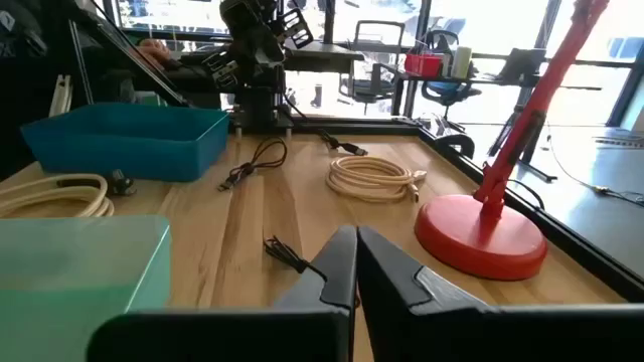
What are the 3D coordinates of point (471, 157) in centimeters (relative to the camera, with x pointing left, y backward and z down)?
(-29.6, -67.1, -5.0)

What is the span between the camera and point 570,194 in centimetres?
254.6

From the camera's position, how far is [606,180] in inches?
110.47

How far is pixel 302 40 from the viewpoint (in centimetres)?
54.8

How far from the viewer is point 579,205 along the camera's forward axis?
2376 millimetres

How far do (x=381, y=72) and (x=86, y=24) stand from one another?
273.5cm

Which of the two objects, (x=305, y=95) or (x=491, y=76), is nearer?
(x=491, y=76)

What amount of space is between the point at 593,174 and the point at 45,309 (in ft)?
12.335

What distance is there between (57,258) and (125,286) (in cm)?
6.0

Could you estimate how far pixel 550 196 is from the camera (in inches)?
98.14

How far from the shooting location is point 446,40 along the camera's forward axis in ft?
8.918

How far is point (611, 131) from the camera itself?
13.604 feet

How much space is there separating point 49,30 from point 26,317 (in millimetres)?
549

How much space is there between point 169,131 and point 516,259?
23.69 inches

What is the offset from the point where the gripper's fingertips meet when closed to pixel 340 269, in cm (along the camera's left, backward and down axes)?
(0.8, 3.7, 0.1)

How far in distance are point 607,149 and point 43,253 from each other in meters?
4.781

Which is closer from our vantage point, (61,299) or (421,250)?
(61,299)

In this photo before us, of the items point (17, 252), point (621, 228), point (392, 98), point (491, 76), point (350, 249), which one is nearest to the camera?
point (350, 249)

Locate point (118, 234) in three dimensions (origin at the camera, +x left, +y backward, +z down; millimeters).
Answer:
(184, -283, 47)

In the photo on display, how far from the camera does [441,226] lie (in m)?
0.369

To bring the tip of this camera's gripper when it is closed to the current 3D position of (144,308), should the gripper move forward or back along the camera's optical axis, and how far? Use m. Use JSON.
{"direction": "forward", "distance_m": 0.125}

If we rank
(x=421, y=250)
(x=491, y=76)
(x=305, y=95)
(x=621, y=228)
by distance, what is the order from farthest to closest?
(x=305, y=95) > (x=491, y=76) > (x=621, y=228) > (x=421, y=250)

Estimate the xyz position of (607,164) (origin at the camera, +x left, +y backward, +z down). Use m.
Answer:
(-2.742, -3.166, -0.168)

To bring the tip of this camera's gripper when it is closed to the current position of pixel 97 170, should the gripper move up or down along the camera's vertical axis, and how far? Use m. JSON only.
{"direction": "up", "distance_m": 0.035}

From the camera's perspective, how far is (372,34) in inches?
125.64

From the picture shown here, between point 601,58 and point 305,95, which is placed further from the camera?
point 601,58

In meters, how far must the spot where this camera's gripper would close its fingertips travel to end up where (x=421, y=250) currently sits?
0.288
